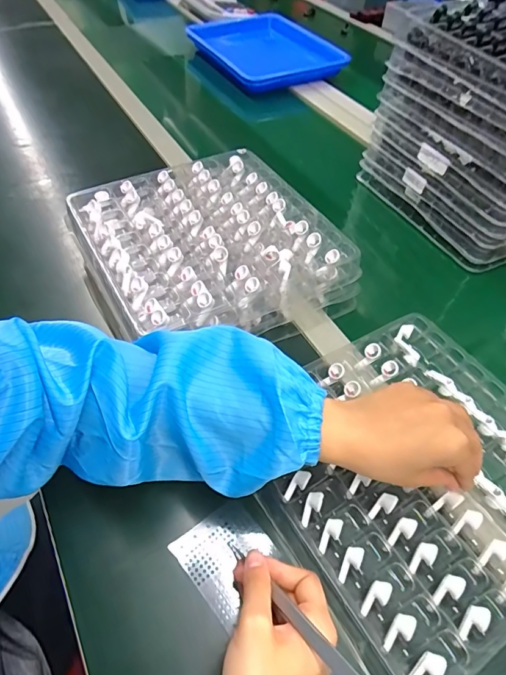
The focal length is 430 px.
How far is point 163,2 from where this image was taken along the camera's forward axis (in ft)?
4.684

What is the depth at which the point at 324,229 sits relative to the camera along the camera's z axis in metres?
0.495

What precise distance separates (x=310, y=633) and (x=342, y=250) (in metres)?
0.357

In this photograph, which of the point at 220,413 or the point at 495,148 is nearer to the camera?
the point at 220,413

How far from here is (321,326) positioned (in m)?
0.498

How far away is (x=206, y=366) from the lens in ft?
1.025

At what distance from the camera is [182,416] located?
29.0 cm

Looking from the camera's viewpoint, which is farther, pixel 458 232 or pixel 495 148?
pixel 458 232

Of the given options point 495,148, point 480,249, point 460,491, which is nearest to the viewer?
point 460,491

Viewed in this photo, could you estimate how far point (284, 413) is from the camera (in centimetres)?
28.0

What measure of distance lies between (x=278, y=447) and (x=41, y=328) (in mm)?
204

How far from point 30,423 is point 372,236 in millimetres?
629

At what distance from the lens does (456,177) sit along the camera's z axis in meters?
0.560

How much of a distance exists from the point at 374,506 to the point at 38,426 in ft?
0.867

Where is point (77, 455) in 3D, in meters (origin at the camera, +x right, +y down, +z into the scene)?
(-0.136, 0.091, 0.322)

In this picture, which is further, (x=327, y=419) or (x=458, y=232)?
(x=458, y=232)

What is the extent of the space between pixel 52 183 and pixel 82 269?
21.5cm

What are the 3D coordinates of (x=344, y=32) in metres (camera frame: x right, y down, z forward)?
(0.247, -0.833, 1.220)

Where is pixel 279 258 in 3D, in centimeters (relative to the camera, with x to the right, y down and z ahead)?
(2.7, -8.1, 45.2)

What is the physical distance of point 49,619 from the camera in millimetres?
468

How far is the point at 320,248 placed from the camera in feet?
1.591

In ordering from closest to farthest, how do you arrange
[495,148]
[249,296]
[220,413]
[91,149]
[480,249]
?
[220,413] < [249,296] < [495,148] < [480,249] < [91,149]

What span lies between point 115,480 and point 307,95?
0.934 metres
